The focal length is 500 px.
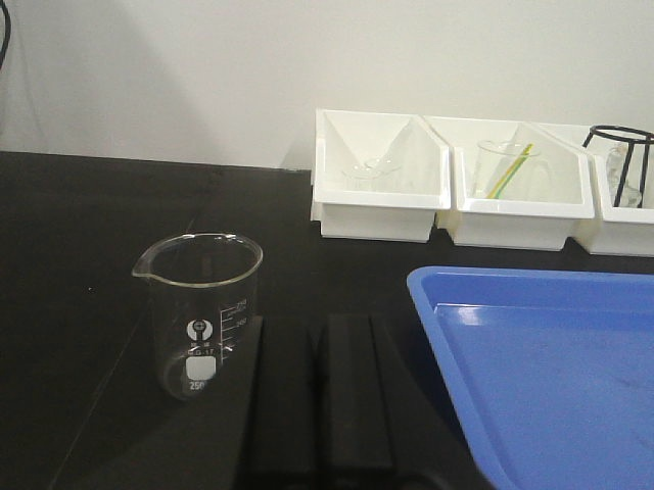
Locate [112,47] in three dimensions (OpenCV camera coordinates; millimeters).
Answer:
(-302, -268, 766)

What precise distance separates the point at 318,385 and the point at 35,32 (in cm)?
84.8

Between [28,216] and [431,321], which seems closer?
[431,321]

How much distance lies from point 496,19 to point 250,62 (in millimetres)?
367

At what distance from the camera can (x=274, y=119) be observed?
2.645ft

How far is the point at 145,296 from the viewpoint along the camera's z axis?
18.10 inches

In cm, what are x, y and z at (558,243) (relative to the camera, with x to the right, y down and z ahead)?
(28.6, 2.2, 59.4)

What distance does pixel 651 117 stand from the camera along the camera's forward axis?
0.80 meters

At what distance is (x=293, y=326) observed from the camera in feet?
0.35

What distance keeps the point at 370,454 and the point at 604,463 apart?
1.043 ft

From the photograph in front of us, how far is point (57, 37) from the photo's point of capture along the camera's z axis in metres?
0.76

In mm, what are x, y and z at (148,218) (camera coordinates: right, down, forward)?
(-201, -7, 617)

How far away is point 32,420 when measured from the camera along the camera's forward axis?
323 mm

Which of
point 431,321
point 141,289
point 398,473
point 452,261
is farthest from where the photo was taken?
point 452,261

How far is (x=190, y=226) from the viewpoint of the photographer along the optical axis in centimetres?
60.5

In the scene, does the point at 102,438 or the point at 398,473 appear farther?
the point at 102,438

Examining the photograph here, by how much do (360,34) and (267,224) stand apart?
0.34 meters

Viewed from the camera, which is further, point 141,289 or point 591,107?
point 591,107

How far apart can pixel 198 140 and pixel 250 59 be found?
0.509 ft

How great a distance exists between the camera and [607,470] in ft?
1.01

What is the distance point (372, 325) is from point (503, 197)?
0.61 meters

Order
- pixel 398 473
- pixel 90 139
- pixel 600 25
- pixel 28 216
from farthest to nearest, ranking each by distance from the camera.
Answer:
pixel 90 139 > pixel 600 25 > pixel 28 216 > pixel 398 473

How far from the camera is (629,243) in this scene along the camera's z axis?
587 millimetres
